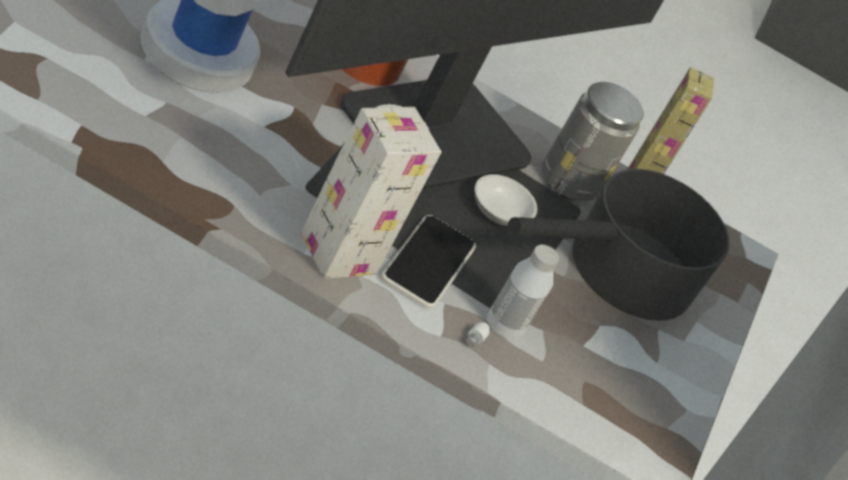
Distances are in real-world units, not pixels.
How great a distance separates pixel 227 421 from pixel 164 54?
698mm

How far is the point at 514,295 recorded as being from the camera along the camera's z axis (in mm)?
2327

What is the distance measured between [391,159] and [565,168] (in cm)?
42.4

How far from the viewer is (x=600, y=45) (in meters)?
4.039

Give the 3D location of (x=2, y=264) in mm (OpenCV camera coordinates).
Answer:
(-616, 36, 2997)

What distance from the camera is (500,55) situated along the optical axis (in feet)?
12.728

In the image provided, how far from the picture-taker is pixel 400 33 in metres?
2.365

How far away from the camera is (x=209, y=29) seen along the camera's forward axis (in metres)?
2.438

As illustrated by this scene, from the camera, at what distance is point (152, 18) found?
2.474 m

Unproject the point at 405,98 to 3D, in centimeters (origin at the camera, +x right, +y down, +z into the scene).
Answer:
(-2.3, -17.9, 259.8)

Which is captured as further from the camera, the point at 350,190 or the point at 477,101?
the point at 477,101

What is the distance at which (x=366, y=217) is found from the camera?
226.3 cm

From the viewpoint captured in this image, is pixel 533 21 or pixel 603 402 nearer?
pixel 603 402

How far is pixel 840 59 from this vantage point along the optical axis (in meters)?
4.241

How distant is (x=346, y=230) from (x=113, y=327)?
32.40 inches

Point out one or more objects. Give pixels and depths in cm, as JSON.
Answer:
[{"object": "pot", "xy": [652, 226], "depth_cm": 259.8}, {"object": "plug", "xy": [477, 334], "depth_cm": 232.6}]

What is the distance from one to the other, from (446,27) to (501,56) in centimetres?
147.5

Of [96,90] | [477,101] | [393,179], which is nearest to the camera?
[393,179]
